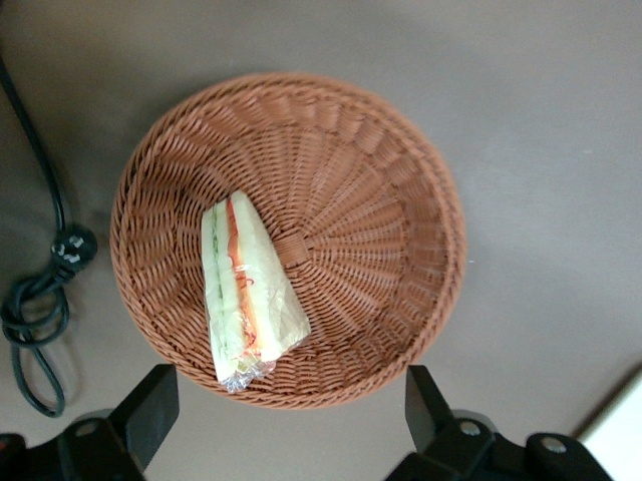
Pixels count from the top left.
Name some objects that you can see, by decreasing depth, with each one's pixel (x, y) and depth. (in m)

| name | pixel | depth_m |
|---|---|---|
| black power cord | [73, 247] | 0.350 |
| brown wicker basket | [363, 215] | 0.347 |
| wrapped sandwich | [255, 315] | 0.280 |

